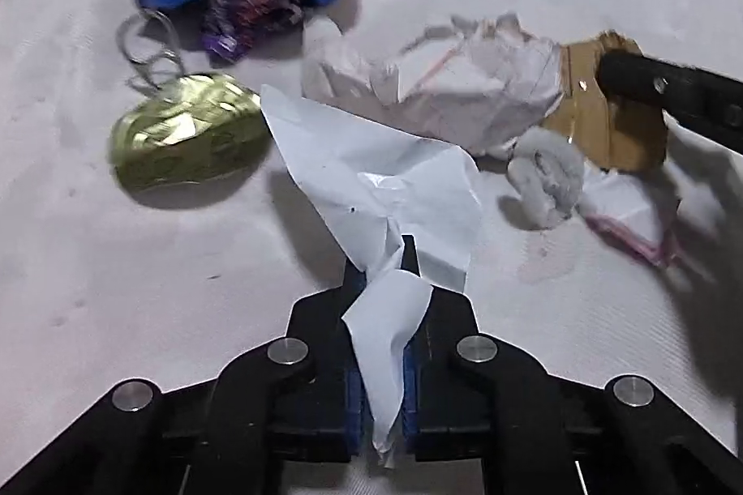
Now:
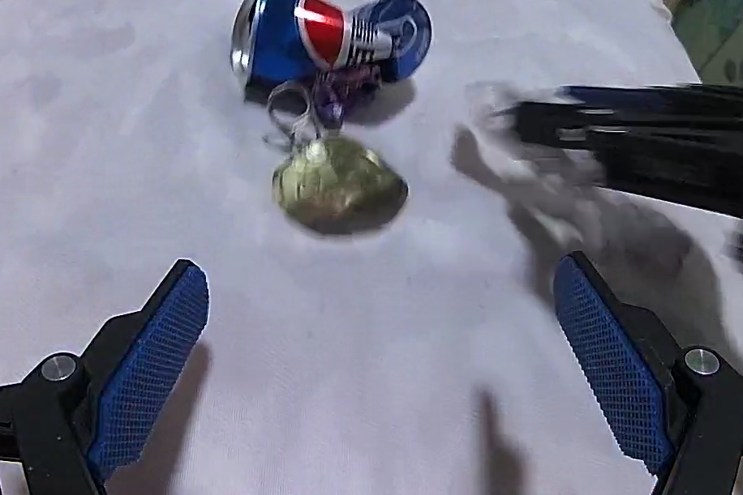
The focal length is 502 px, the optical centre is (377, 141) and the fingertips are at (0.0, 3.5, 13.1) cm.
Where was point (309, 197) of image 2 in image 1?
[142, 142]
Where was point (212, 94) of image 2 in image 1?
[101, 29]
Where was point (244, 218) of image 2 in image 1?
[73, 166]
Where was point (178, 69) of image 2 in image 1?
[83, 3]
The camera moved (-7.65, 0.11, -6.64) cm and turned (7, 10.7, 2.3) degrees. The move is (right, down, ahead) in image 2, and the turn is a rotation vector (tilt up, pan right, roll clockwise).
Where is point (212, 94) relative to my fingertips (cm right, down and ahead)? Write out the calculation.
Same point in image 1: (101, 29)
Lens distortion: too large to triangulate
Depth by eye ≈ 24.3 cm
Right of the camera ≈ -8.3 cm
Down from the camera ≈ -2.4 cm
Offset = (right, down, depth) − fingertips = (-8.3, -2.4, 24.3) − (0.0, 3.5, 13.1) = (-8.3, -5.9, 11.2) cm
Is that point where the fingertips would close? no
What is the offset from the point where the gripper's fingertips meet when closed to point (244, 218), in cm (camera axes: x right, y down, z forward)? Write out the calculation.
Same point in image 1: (73, 166)
Lens distortion: too large to triangulate
Depth by eye ≈ 19.1 cm
Right of the camera ≈ -5.2 cm
Down from the camera ≈ 3.0 cm
Offset = (right, down, depth) − fingertips = (-5.2, 3.0, 19.1) − (0.0, 3.5, 13.1) = (-5.2, -0.5, 6.0) cm
Is that point where the fingertips would close? no
